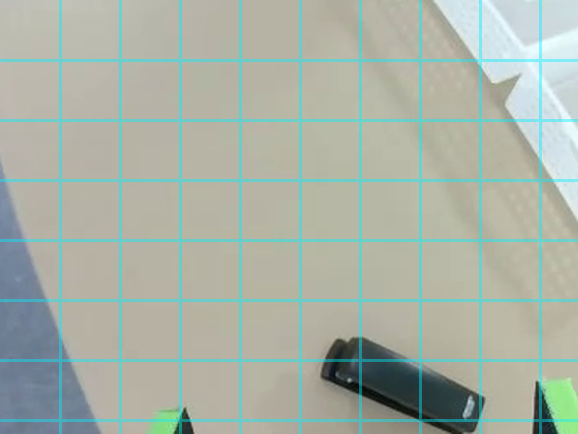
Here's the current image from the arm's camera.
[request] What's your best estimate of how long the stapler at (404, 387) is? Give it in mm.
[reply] 122 millimetres.
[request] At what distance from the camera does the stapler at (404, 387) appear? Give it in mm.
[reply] 415 millimetres.
